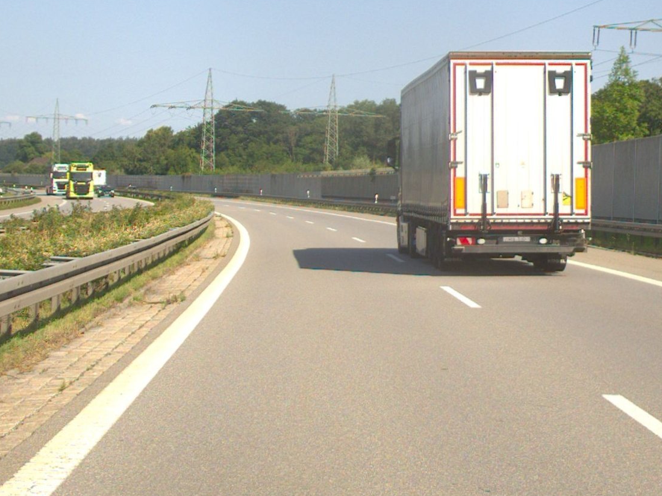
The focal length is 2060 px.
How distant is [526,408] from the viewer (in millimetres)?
14756

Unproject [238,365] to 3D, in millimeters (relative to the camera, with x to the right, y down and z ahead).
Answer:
(-827, 1041, 18435)

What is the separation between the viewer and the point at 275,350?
20225mm

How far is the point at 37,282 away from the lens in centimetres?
1932

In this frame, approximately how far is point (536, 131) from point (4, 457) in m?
24.4

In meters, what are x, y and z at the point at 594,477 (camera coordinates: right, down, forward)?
(1.43, 1.24, 11.22)

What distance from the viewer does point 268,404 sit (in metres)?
14.9

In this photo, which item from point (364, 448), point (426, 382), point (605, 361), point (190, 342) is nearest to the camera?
point (364, 448)

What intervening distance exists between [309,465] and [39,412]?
3542mm

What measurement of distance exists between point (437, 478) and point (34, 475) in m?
2.16

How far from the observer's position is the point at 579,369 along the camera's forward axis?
1789 centimetres

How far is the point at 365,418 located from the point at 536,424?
1.16 metres

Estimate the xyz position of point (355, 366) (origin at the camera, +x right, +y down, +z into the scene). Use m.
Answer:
(0.21, 1.04, 18.26)

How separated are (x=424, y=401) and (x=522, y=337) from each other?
686 cm

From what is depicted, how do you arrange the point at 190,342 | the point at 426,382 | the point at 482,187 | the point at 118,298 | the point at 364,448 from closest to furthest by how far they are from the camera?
the point at 364,448 → the point at 426,382 → the point at 190,342 → the point at 118,298 → the point at 482,187

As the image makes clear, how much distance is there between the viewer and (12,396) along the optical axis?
51.7 ft

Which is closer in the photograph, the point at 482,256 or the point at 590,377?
the point at 590,377

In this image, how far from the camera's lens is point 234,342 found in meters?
21.2

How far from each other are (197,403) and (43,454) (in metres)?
2.98

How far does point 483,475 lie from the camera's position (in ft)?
37.4

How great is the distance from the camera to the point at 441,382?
658 inches

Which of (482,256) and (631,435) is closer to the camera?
(631,435)

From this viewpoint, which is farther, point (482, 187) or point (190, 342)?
point (482, 187)
